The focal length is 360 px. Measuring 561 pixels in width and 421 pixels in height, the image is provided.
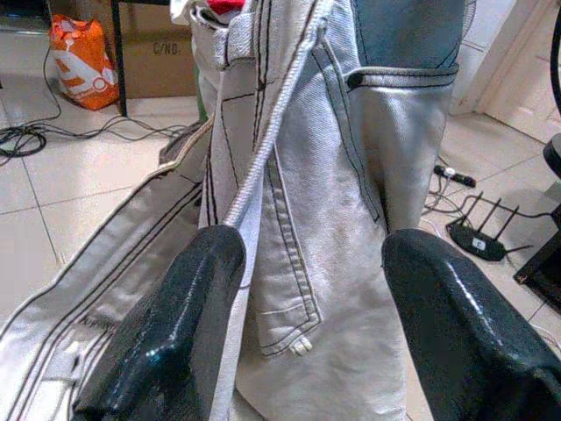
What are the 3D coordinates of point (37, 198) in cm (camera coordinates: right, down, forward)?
(-73.2, -3.4, 106.1)

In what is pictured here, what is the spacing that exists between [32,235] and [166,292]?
3.658ft

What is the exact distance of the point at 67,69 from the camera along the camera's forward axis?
1340mm

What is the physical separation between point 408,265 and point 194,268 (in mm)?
51

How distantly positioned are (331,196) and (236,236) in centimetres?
11.9

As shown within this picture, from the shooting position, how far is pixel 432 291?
2.92 inches

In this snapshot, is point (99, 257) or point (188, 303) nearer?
point (188, 303)

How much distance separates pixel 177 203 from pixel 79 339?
0.643ft

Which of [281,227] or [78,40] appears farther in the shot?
[78,40]

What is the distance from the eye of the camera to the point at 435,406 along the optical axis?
0.240 feet

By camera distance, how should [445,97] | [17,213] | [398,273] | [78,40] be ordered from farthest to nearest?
[78,40]
[17,213]
[445,97]
[398,273]

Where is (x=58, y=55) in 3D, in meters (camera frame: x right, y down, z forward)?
(-0.825, -0.569, 1.308)

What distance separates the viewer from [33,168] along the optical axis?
3.757 ft

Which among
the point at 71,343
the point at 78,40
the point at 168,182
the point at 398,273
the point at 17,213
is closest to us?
the point at 398,273

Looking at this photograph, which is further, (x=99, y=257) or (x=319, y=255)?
(x=99, y=257)

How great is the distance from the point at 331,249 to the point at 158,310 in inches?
6.54

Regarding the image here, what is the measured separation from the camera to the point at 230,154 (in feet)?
0.607

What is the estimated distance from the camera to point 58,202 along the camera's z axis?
106.9 cm

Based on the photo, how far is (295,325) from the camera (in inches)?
9.63

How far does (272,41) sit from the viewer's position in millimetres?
149

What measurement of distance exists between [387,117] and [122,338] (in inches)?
6.61

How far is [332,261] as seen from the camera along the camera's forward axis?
226mm

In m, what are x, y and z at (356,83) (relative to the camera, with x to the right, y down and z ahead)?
(0.038, -0.065, 0.183)
